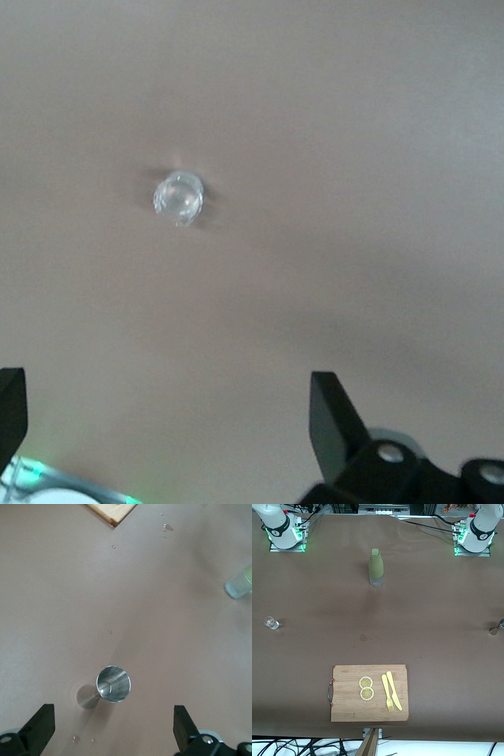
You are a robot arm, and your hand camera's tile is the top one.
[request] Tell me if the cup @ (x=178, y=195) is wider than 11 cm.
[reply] No.
